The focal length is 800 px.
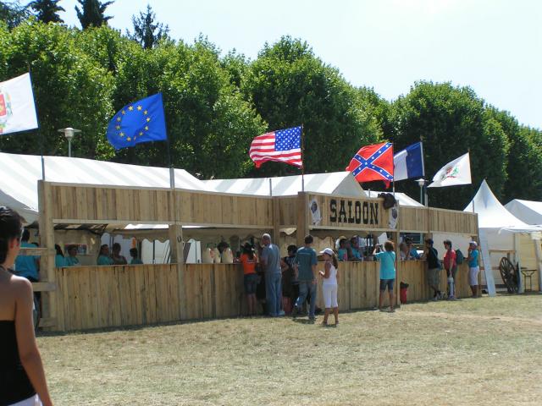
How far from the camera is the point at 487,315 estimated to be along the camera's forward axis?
714 inches

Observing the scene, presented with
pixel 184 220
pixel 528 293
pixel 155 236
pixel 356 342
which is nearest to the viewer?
pixel 356 342

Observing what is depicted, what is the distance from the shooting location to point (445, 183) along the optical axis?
2666 cm

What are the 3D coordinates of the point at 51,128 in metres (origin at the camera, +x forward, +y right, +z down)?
(29.91, -8.26, -2.82)

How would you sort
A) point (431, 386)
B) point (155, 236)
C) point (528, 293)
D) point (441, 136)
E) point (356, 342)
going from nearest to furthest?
point (431, 386) < point (356, 342) < point (155, 236) < point (528, 293) < point (441, 136)

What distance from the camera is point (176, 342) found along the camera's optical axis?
1242cm

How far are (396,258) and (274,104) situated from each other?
65.6ft

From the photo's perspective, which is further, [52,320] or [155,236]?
[155,236]

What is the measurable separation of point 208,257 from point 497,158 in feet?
102

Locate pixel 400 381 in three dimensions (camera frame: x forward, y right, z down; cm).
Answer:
(908, 147, 204)

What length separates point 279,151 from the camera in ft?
63.7

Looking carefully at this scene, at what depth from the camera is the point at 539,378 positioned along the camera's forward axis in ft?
30.3

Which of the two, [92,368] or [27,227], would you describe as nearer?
[92,368]

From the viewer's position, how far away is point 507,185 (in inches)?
2245

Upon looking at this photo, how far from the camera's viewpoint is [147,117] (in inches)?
649

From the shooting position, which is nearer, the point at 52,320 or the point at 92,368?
the point at 92,368

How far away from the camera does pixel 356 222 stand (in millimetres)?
20750

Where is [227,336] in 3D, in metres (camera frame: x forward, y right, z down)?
(13.31, -0.73, 2.23)

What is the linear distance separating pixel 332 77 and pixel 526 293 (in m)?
18.0

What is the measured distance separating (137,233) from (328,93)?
2164 centimetres

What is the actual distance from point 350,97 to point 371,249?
15545 millimetres

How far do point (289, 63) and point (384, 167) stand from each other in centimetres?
2052

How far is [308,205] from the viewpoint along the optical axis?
18.4 m
